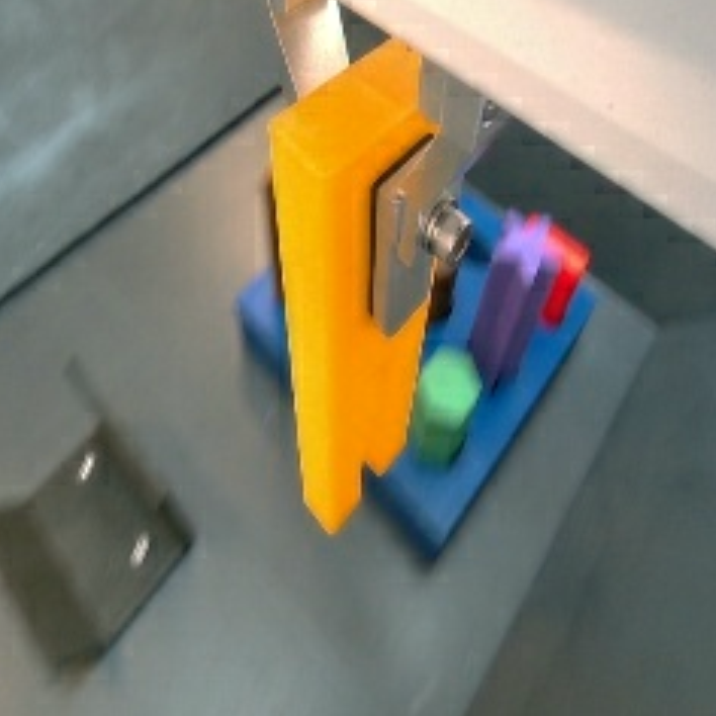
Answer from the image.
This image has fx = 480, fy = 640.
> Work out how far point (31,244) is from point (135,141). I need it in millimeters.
137 mm
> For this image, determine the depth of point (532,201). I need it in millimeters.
516 mm
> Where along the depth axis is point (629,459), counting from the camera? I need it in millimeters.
385 mm
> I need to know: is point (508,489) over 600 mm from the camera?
no
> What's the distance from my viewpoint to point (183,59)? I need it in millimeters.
550 mm
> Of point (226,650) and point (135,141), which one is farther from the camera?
point (135,141)
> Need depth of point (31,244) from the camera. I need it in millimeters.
468 mm
